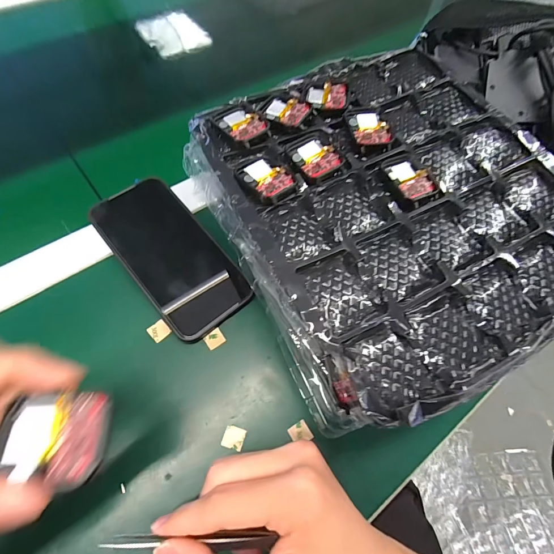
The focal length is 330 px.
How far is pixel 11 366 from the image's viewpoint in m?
0.14

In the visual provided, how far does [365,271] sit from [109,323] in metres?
0.21

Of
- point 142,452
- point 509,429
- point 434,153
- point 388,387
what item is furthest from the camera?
point 509,429

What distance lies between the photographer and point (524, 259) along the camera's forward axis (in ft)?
0.81

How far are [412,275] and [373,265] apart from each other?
0.03m

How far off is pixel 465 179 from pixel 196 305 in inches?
9.86

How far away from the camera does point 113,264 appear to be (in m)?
0.30

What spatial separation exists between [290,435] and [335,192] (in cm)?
19.3

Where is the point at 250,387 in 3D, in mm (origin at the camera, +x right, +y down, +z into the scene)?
(-22, 91, 275)

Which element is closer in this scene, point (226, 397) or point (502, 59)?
point (226, 397)

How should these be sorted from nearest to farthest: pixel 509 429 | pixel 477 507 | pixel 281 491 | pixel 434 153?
pixel 281 491
pixel 434 153
pixel 477 507
pixel 509 429

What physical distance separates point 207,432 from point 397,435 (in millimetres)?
149

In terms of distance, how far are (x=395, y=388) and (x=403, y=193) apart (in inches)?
5.69

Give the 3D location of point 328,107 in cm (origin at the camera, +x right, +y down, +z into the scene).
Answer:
(4.6, -15.2, 29.7)

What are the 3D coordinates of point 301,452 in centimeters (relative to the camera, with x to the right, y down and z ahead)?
(1.4, 10.3, 19.5)

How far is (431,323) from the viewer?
0.21 m

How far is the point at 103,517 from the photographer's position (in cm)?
22.5

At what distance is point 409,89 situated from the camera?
31.7 cm

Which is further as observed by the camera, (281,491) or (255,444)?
(255,444)

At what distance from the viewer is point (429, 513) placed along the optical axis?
2.714 ft

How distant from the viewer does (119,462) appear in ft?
0.78

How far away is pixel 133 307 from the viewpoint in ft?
0.94

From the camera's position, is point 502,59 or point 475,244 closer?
point 475,244
